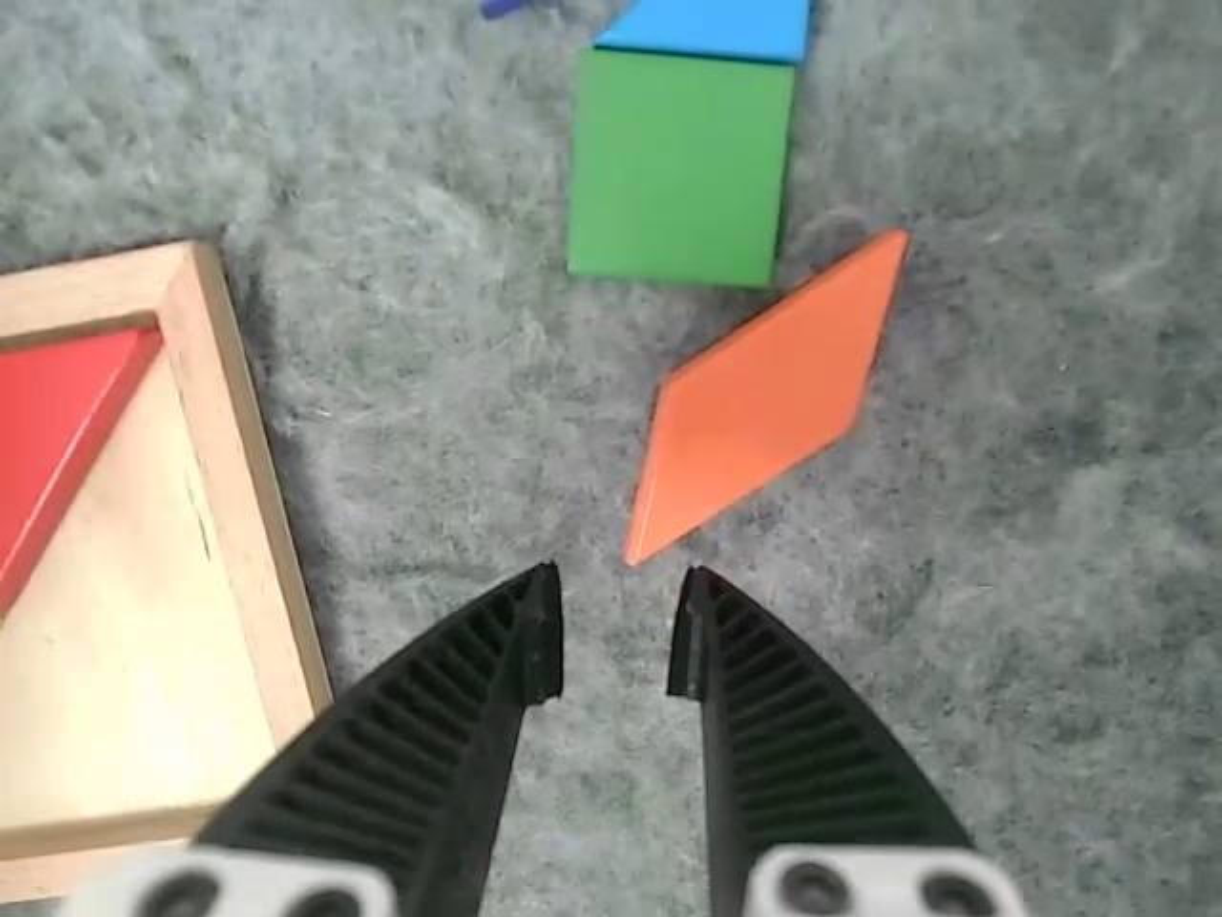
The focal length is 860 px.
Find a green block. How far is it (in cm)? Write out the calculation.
Position in the image: (680, 138)
Edge pixels: (668, 280), (688, 57)
Apparent size = sqrt((688 - 668)^2 + (280 - 57)^2) = 224 px
Real size ≈ 3.6 cm
Distance from the camera = focal length * real size / apparent size = 860 * 3.6 / 224 = 13.8 cm
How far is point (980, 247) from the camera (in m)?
0.15
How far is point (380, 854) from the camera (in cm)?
7.9
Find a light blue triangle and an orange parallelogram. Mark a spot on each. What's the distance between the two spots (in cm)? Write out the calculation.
Light blue triangle: pixel (739, 29), depth ≈ 14.2 cm
Orange parallelogram: pixel (774, 392), depth ≈ 15.2 cm
Gap in the image plane ≈ 5.9 cm
Depth gap = 15.2 - 14.2 = 1.0 cm
Straight-line distance = sqrt(gap in the image plane^2 + depth gap^2) = sqrt(5.9^2 + 1.0^2) = 6.0 cm
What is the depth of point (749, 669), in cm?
10.7
